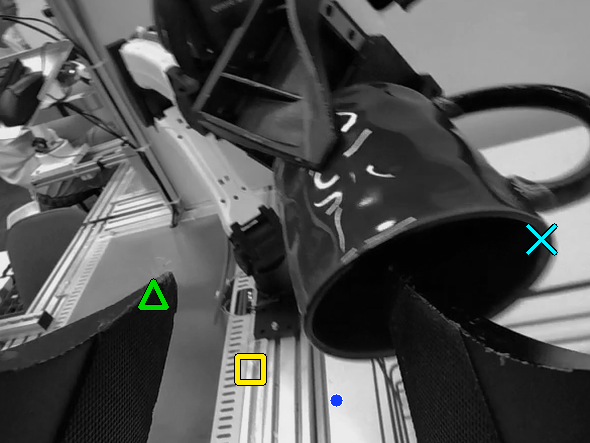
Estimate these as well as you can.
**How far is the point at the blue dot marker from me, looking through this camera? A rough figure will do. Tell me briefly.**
Around 19 inches.

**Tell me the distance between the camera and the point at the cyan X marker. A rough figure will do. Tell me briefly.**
Roughly 5 inches.

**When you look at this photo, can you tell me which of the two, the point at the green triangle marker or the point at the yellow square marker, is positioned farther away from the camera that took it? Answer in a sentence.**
My answer is the point at the yellow square marker.

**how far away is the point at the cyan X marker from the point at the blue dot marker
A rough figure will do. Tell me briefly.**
About 16 inches, straight-line.

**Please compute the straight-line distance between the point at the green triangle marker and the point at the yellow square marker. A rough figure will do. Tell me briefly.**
Approximately 18 inches.

